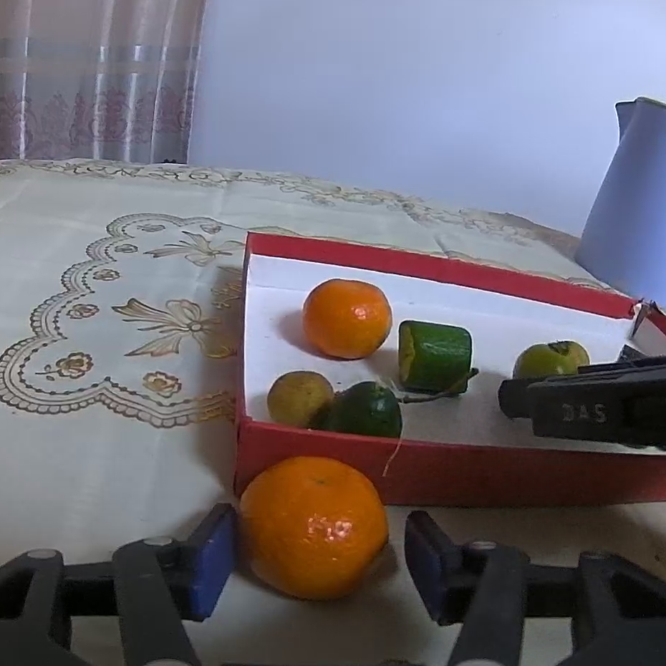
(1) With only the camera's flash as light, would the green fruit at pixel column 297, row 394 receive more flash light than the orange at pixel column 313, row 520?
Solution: no
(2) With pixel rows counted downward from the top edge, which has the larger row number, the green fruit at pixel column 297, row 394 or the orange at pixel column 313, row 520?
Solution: the orange
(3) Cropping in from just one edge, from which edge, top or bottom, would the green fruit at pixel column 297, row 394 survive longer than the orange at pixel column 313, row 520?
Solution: bottom
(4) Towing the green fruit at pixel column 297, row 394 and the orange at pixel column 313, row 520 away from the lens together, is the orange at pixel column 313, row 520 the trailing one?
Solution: yes
